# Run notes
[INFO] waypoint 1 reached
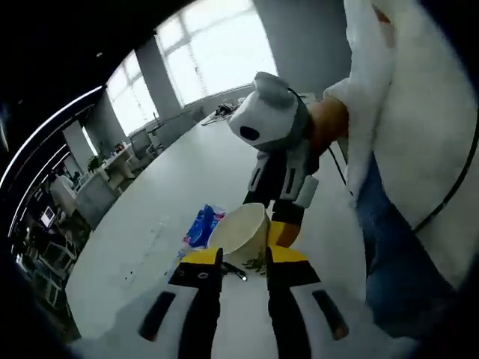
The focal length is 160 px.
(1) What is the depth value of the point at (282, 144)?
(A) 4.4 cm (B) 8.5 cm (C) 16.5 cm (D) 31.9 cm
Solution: C
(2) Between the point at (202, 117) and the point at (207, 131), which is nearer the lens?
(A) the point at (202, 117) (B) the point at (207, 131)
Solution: B
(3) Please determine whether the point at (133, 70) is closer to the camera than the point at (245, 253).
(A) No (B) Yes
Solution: A
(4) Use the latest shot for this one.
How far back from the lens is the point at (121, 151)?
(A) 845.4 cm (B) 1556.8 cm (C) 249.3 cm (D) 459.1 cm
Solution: C
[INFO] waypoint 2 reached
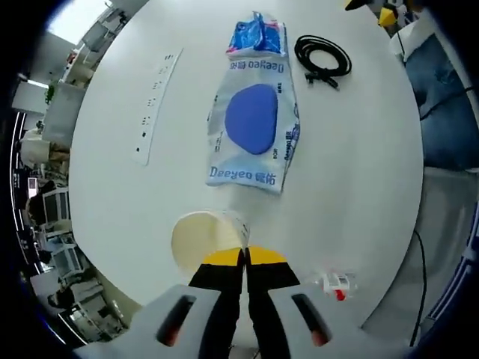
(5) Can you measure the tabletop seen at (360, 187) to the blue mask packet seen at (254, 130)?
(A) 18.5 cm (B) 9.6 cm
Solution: A
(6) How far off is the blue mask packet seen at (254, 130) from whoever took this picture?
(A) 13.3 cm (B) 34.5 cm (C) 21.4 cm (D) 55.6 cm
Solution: C
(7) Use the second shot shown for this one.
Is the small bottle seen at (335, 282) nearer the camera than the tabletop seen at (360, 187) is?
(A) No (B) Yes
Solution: B
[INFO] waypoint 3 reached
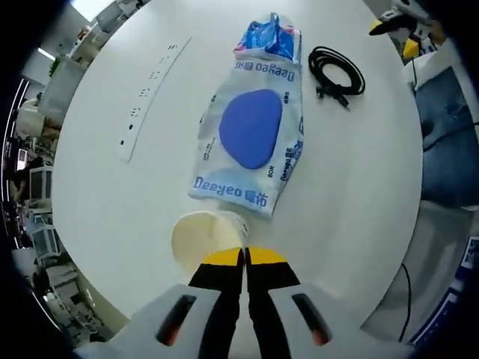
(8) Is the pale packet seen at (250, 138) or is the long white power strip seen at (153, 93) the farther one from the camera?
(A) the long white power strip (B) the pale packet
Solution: A
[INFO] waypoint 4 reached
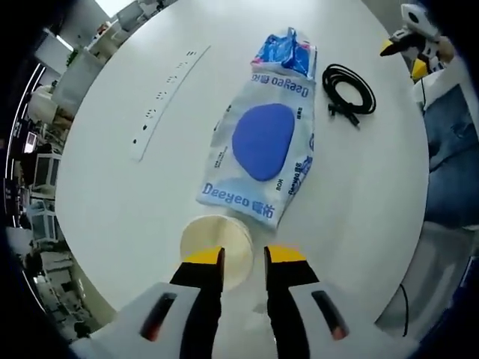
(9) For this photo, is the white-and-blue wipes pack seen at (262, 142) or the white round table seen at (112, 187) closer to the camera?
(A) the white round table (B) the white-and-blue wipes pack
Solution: B
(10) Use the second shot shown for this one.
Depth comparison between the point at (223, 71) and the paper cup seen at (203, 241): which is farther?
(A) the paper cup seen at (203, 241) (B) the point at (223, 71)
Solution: B
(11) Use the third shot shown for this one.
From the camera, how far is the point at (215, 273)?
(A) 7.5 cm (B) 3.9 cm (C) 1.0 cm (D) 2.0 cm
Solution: A
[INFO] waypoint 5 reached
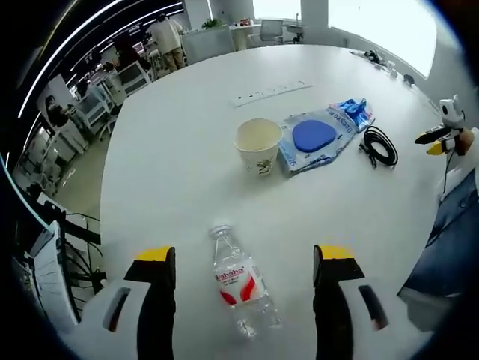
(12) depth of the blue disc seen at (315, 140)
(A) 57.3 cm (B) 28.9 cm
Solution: B
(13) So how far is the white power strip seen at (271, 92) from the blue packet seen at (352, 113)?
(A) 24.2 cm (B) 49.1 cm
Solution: A
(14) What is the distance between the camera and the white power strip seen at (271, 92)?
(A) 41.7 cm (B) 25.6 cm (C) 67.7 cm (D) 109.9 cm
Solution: A
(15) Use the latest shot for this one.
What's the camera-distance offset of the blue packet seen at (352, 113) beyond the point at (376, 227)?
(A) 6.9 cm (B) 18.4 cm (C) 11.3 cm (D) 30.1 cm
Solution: C
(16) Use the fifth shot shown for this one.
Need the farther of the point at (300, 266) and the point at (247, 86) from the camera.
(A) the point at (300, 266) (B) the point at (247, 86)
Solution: B
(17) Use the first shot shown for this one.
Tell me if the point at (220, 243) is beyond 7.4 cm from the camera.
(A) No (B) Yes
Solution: B
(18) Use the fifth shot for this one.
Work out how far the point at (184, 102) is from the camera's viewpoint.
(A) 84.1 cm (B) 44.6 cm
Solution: B
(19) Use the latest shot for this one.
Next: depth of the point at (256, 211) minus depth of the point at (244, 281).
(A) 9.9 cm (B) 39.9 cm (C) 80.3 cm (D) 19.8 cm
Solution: A
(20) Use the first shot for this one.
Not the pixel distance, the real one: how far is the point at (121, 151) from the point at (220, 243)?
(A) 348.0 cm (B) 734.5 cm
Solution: A
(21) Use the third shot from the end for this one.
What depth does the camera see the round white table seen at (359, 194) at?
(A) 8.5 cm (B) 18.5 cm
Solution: B
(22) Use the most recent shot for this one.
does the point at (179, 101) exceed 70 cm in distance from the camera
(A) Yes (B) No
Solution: B
